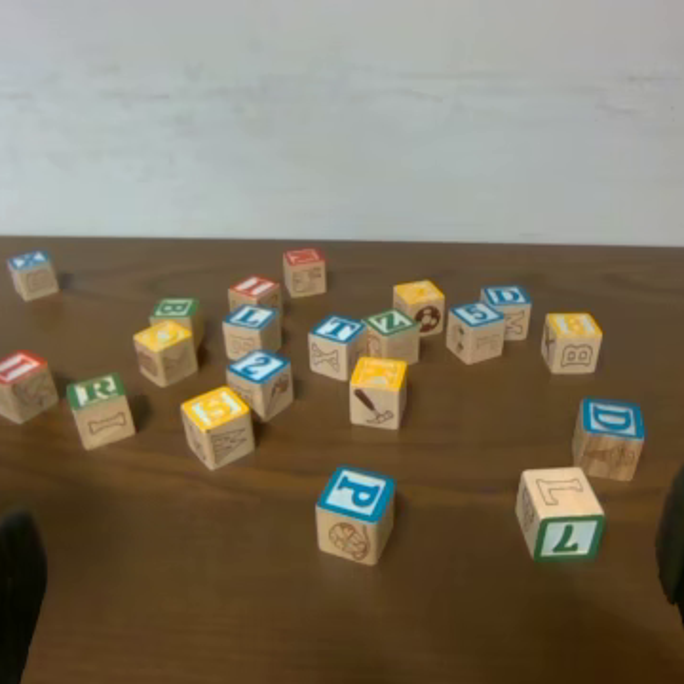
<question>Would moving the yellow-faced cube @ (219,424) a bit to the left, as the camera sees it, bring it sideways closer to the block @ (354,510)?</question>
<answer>no</answer>
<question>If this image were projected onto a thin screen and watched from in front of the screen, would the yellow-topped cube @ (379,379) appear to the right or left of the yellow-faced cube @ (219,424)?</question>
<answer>right</answer>
